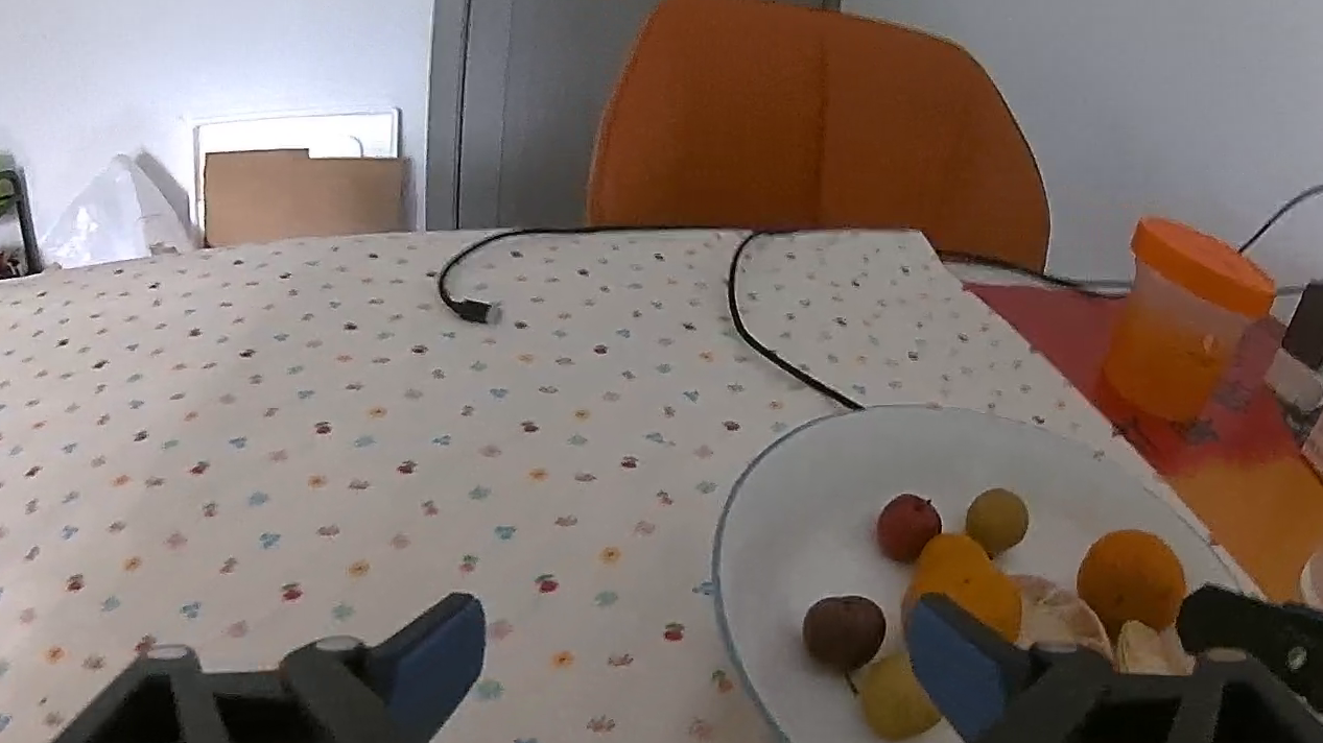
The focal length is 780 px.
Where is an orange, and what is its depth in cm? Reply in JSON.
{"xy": [1129, 573], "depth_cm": 24.7}
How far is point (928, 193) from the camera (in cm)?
74.4
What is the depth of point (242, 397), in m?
0.304
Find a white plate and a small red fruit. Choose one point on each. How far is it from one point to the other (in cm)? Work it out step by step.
White plate: at (793, 541), depth ≈ 25.9 cm
Small red fruit: at (908, 522), depth ≈ 27.6 cm
Gap in the image plane ≈ 4.5 cm
Depth gap = 27.6 - 25.9 = 1.7 cm
Distance = √(gap in the image plane² + depth gap²) = √(4.5² + 1.7²) = 4.8 cm
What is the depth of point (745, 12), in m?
0.666
